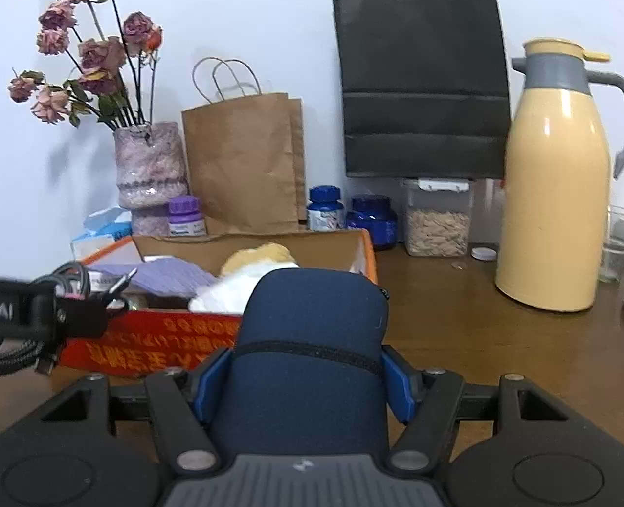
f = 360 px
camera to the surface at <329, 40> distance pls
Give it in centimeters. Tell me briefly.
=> Roughly 56.7 cm from the viewpoint.
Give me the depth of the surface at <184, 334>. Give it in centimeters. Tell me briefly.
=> That's 24.5 cm.
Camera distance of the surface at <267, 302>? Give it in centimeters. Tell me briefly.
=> Roughly 14.6 cm.
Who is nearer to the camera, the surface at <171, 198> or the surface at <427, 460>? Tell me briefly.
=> It looks like the surface at <427, 460> is nearer.
